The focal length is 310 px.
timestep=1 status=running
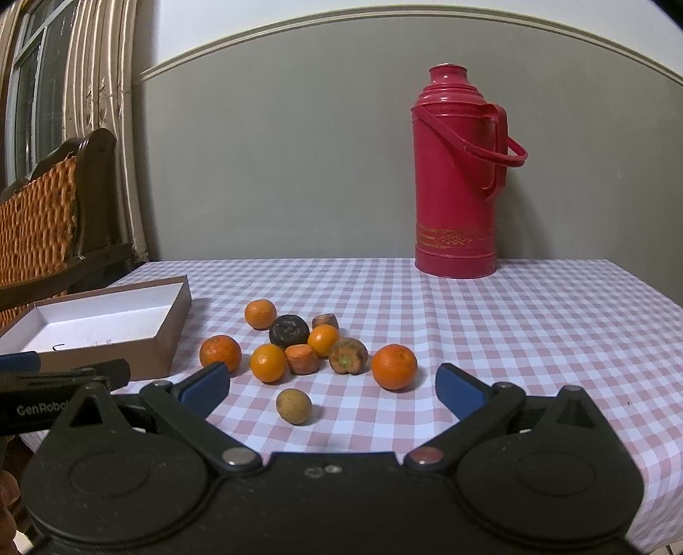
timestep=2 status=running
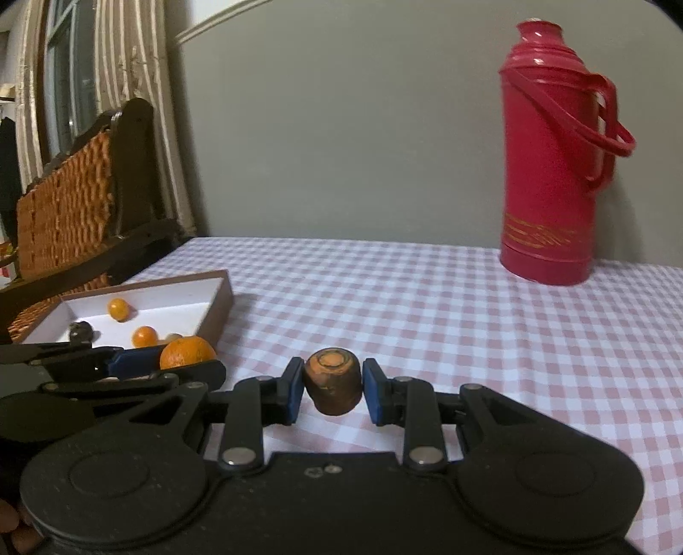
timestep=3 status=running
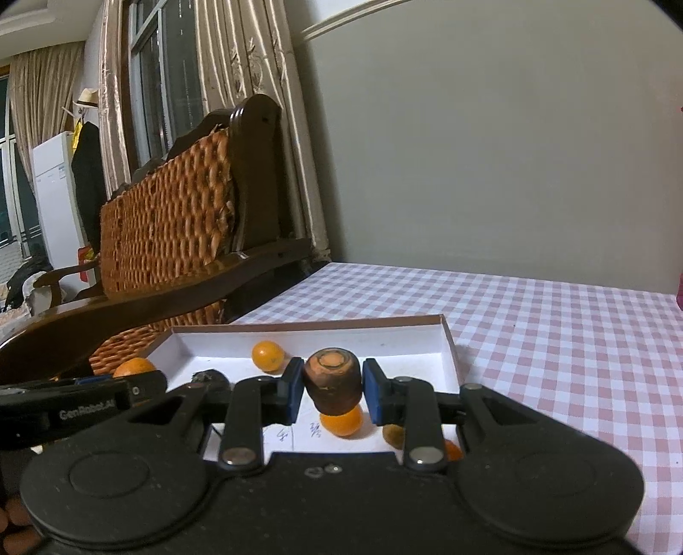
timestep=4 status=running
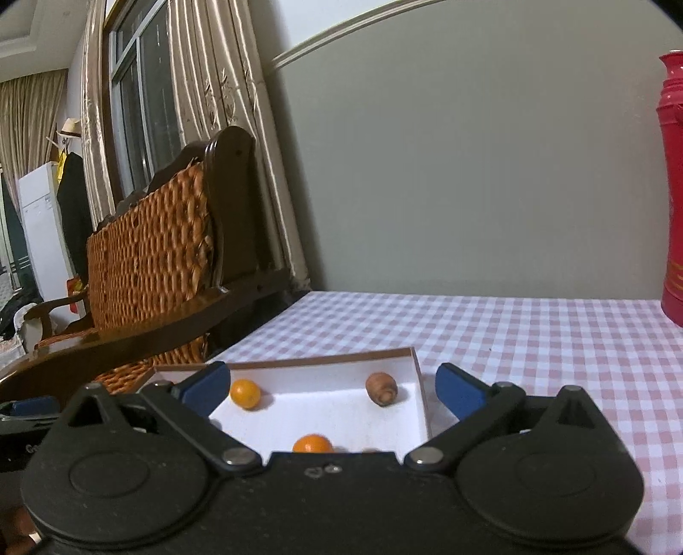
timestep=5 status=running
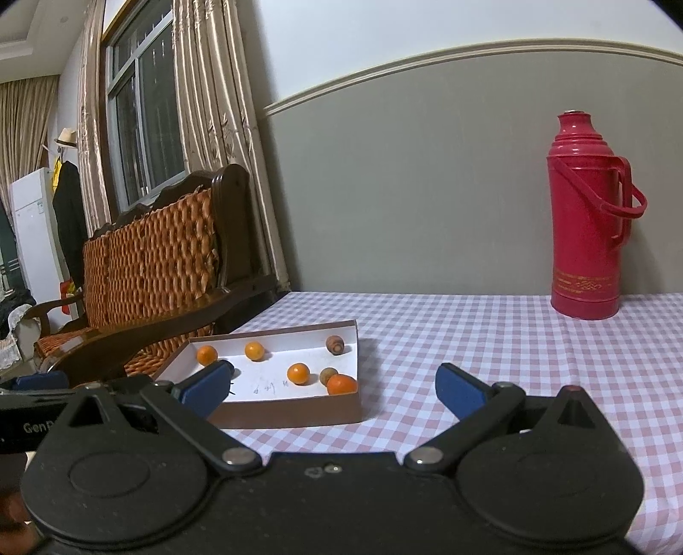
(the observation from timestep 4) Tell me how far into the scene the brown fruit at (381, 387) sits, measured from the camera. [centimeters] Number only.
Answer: 28.5
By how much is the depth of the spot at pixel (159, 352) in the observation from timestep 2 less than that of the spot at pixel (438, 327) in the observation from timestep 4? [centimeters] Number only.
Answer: 24.1
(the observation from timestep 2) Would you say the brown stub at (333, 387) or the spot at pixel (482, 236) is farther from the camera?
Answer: spot at pixel (482, 236)
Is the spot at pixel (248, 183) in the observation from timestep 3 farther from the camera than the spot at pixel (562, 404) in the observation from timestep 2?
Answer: Yes.
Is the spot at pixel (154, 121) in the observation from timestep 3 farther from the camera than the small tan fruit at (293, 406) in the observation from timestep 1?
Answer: Yes.
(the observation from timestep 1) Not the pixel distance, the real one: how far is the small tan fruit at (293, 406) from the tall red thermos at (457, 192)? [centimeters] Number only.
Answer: 39.9
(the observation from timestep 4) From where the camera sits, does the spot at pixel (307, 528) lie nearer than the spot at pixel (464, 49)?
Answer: Yes.
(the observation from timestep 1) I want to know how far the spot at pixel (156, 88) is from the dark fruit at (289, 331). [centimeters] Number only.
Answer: 79.8
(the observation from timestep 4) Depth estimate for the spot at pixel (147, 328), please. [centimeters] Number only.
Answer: 43.4
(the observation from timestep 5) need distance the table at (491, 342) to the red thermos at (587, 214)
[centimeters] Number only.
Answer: 27.5
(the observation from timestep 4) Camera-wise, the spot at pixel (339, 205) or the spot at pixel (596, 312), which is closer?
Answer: spot at pixel (596, 312)
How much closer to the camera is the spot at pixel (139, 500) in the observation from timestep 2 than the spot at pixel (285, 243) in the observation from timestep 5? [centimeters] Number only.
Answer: 90.8
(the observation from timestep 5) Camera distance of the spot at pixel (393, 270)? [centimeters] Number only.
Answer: 78.4
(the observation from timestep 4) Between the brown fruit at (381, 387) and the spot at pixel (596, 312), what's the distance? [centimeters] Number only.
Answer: 33.8
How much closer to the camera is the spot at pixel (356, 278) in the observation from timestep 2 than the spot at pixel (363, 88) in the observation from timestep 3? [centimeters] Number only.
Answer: 10.0
